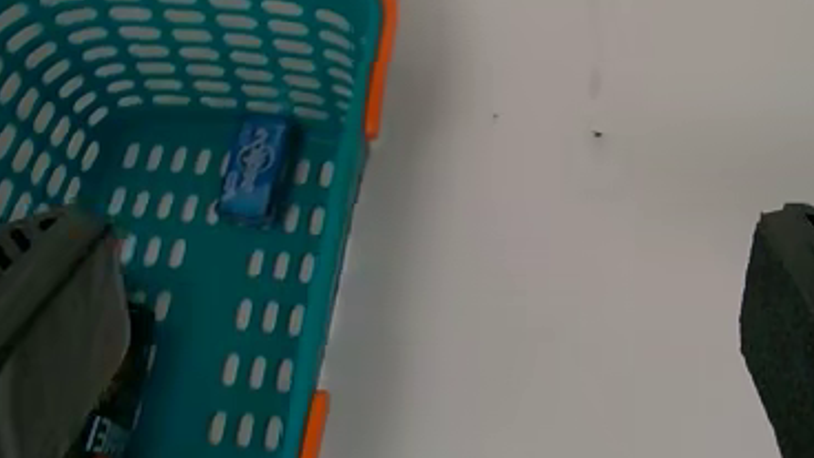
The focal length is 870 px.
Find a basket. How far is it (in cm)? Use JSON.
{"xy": [54, 63], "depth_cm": 55.3}
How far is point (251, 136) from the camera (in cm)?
61.4
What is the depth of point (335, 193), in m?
0.40
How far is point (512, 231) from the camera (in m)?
0.46
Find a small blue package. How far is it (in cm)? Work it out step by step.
Pixel: (259, 155)
Edge pixels: (241, 220), (271, 115)
Apparent span = sqrt((271 - 241)**2 + (220 - 115)**2) = 109 px
Real span ~ 7.9 cm
Distance from the camera = focal length * real span / apparent span = 870 * 7.9 / 109 = 63.1 cm
